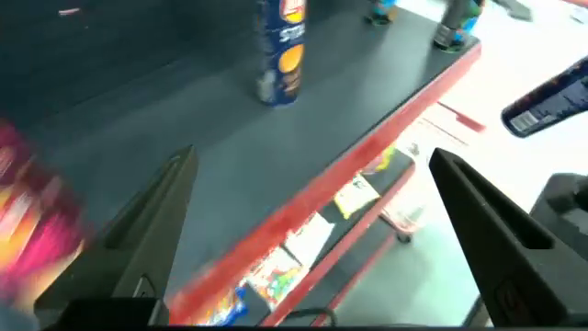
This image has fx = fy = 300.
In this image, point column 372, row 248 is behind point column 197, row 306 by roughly 90 cm.
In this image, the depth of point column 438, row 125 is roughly 91 cm.
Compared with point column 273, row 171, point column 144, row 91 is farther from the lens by 7 cm.
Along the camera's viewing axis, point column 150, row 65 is 47 cm out.
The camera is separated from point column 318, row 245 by 78 cm.
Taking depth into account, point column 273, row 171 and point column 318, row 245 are 42 cm apart.
